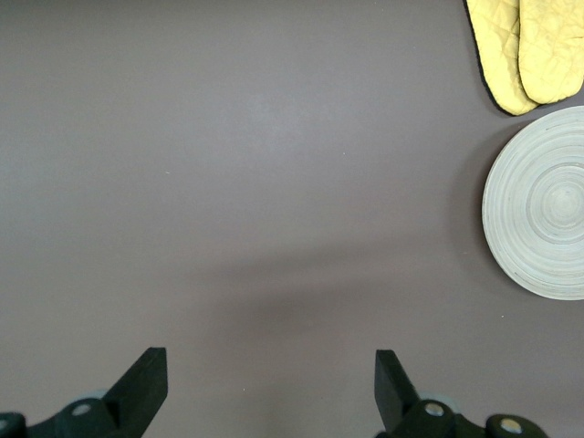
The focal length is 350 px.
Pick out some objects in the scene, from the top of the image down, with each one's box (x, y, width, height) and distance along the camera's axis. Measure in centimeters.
yellow oven mitt: [518, 0, 66, 103]; 52.9 cm
yellow oven mitt: [466, 0, 71, 115]; 52.4 cm
round white placemat: [483, 106, 101, 194]; 55.8 cm

